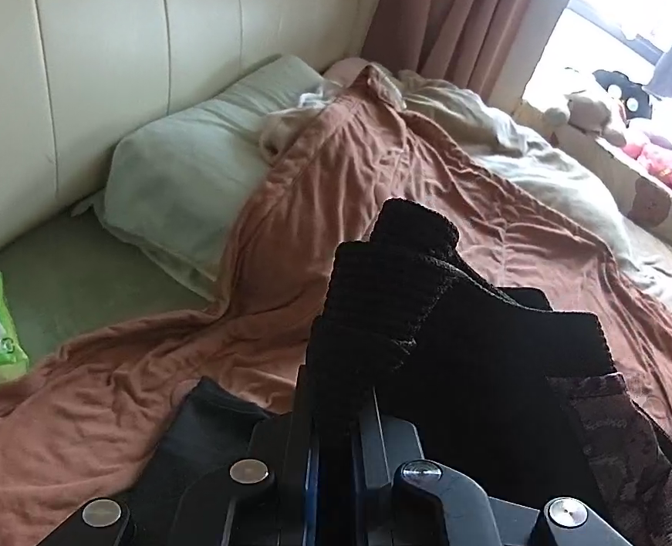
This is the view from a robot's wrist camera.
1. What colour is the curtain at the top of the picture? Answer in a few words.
Dusky pink or mauve
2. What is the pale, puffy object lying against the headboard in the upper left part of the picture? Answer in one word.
Pillow
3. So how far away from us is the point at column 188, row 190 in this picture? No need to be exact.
Approximately 55 centimeters.
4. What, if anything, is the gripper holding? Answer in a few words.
A piece of black fabric
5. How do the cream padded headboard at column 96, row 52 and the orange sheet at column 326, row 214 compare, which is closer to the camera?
The cream padded headboard.
